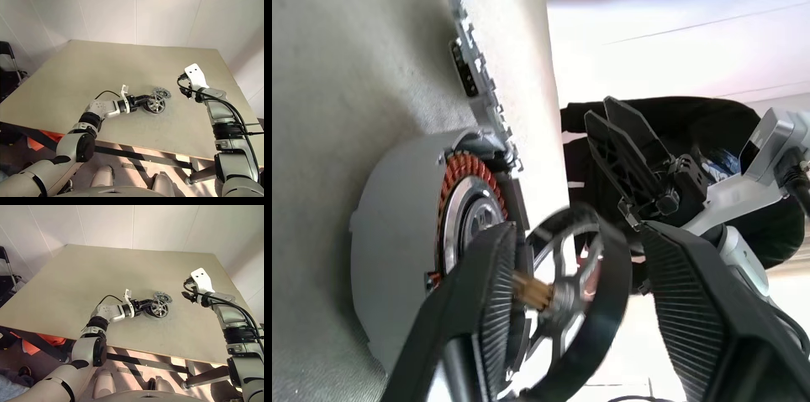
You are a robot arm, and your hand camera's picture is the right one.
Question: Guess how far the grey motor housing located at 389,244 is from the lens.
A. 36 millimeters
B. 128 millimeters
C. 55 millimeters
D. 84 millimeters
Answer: D

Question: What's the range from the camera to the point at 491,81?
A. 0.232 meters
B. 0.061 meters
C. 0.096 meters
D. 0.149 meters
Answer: D

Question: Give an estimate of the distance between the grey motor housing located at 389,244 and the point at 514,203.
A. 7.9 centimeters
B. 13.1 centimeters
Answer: A

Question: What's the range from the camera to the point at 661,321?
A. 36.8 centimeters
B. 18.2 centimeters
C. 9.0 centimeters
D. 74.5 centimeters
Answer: C

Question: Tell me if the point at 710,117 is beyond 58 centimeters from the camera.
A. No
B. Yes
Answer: B

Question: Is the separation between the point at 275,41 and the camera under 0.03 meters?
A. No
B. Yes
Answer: A

